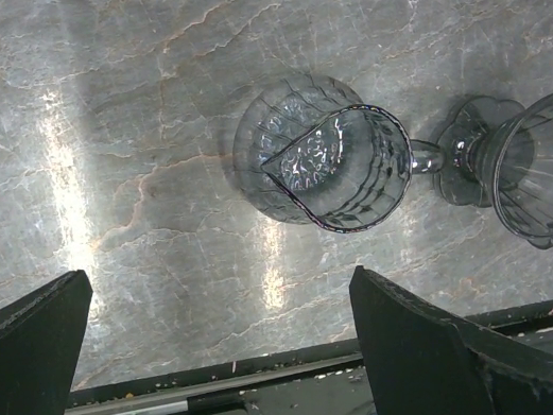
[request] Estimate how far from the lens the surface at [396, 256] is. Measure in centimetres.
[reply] It's 42 cm away.
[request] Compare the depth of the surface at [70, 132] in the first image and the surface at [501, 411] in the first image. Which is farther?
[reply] The surface at [70, 132] in the first image sits farther back.
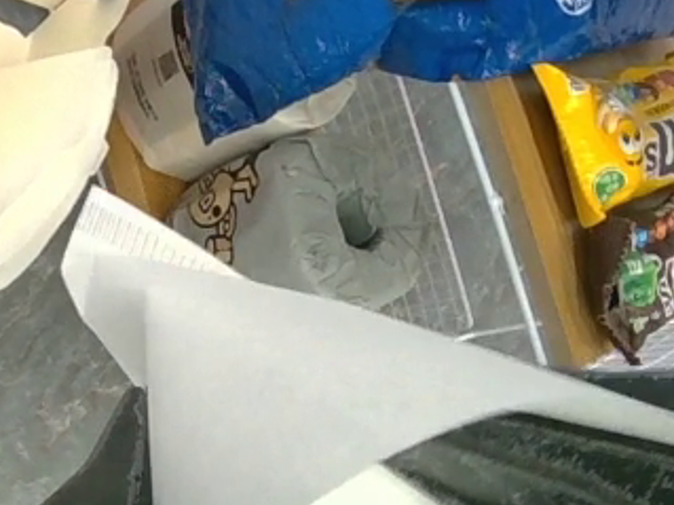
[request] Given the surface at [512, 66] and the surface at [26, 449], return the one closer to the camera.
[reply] Looks like the surface at [512, 66].
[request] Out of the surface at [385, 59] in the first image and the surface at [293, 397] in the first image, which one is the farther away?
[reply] That would be the surface at [293, 397] in the first image.
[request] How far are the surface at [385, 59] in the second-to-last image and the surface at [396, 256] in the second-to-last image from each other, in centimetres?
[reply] Looks like 17 cm.
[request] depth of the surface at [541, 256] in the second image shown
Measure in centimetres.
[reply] I'd estimate 38 cm.
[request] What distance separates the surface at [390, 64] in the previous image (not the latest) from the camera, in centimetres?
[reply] It's 37 cm away.
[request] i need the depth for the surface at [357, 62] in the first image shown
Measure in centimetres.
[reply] About 36 cm from the camera.
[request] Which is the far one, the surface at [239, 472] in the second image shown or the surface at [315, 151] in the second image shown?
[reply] Probably the surface at [315, 151] in the second image shown.
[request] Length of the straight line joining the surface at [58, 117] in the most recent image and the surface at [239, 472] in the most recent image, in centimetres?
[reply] 35 cm or so.
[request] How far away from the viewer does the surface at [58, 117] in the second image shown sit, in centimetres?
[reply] 41 cm, roughly.
